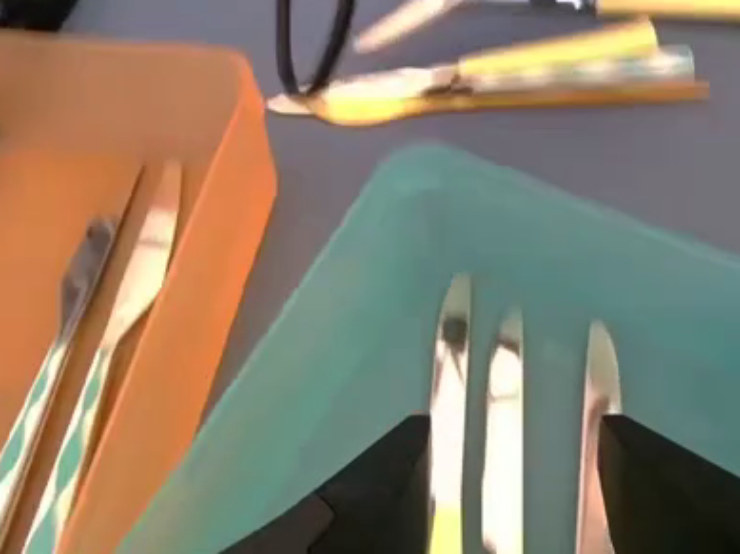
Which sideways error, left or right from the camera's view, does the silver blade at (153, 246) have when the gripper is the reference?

left

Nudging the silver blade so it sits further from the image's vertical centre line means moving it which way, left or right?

left

